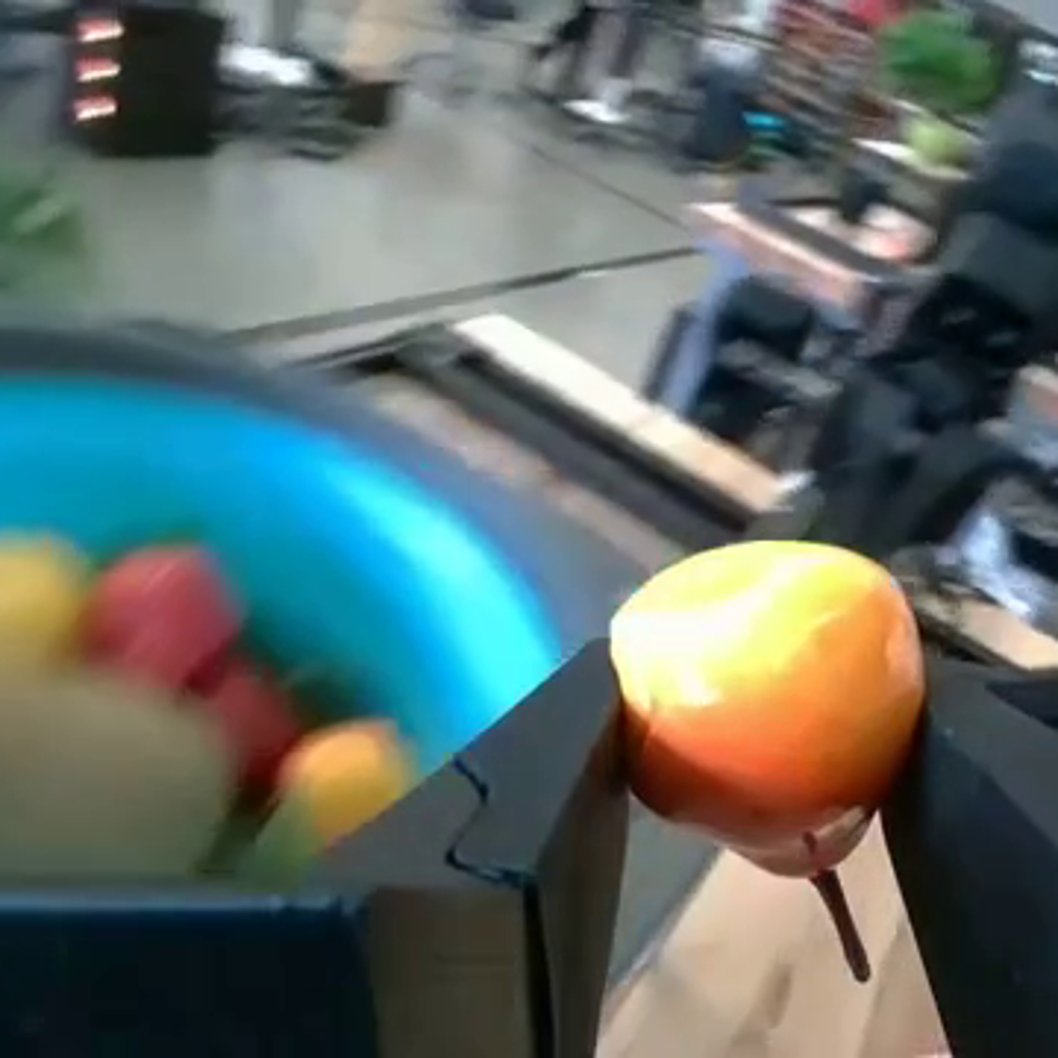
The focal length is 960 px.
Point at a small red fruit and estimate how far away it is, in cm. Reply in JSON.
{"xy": [163, 606], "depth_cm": 20.4}
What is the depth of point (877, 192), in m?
2.160
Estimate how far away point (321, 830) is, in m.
0.202
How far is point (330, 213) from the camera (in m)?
3.520
